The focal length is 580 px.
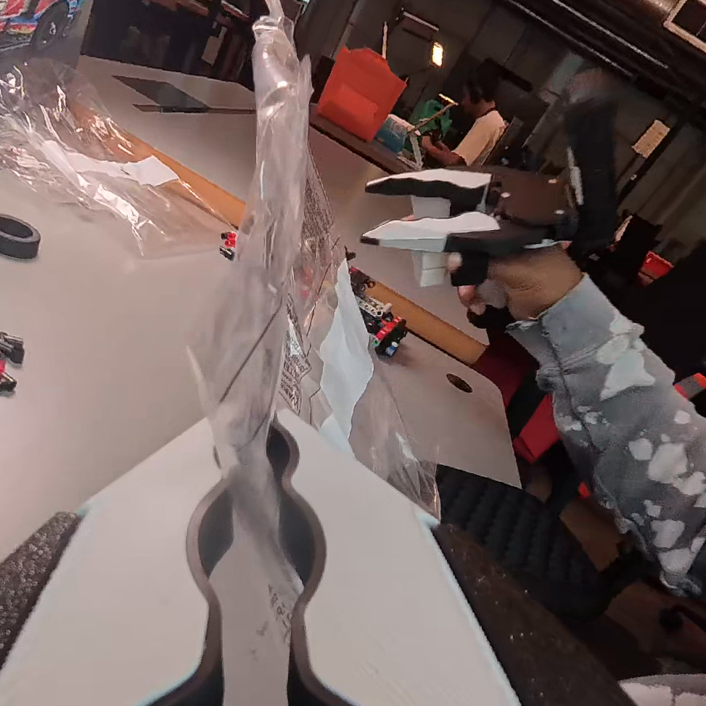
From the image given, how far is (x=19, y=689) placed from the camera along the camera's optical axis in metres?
0.057

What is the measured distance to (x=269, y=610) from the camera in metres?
0.276

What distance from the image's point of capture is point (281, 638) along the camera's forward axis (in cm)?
26.6

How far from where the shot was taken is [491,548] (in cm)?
40.4

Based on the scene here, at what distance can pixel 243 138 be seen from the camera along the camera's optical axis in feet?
3.774

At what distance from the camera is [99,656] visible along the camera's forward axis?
6.3 centimetres

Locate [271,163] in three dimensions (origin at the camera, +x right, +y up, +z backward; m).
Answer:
(-0.018, 0.037, -0.127)

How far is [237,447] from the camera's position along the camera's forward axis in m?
0.115

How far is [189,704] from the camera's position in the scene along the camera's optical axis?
0.060 meters

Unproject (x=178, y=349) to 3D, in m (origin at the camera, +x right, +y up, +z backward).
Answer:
(-0.140, 0.001, -0.449)

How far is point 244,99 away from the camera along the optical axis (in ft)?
5.312
